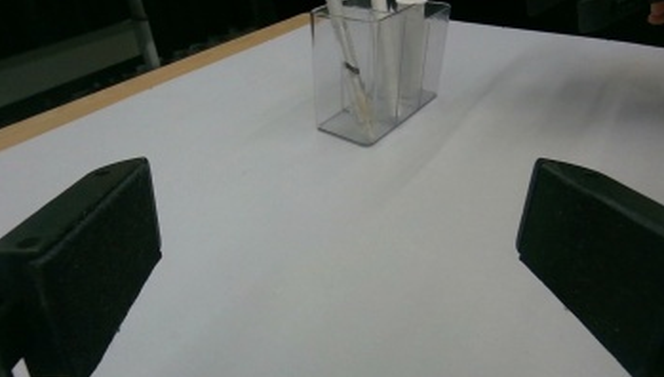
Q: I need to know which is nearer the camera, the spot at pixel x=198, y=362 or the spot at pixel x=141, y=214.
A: The spot at pixel x=141, y=214
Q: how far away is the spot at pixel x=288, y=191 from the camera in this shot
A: 308 millimetres
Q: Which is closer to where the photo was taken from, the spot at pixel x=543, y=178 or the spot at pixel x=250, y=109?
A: The spot at pixel x=543, y=178
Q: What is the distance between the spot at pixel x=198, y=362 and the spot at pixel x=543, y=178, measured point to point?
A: 178 millimetres
